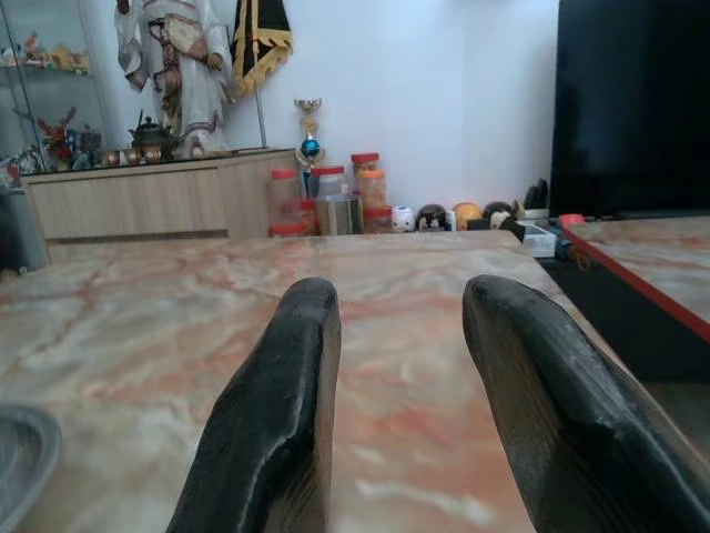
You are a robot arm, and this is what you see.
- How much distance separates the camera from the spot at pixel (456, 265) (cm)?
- Its depth is about 66.5 centimetres.
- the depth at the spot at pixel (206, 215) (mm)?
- Close to 1111 millimetres.
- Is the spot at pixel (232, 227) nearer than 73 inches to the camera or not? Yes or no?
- yes
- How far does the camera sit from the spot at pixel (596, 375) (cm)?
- Estimated at 6.1 centimetres.
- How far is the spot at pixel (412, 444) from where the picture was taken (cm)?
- Roughly 28.4 centimetres from the viewpoint.
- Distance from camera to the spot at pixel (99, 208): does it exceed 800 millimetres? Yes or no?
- yes
